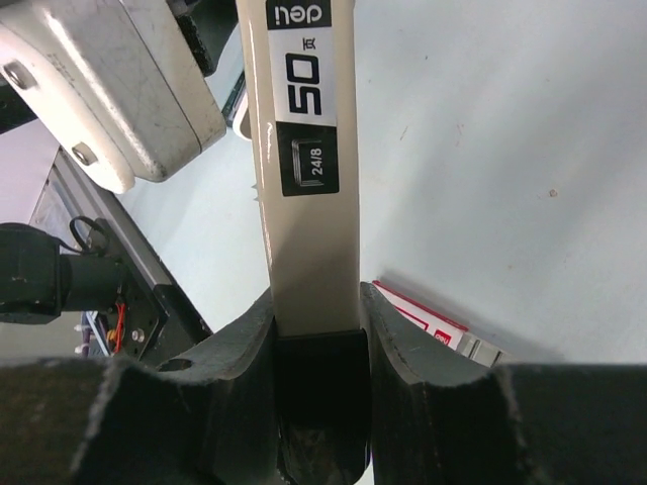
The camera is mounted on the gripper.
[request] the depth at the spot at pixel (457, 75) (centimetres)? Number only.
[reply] 26
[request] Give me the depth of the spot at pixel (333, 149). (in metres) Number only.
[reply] 0.10
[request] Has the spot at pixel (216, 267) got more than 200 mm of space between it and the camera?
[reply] Yes.
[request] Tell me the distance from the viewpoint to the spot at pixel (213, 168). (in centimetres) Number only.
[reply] 39
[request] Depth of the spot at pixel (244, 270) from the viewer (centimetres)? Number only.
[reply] 35
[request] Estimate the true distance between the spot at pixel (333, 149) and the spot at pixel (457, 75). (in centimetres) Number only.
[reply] 20
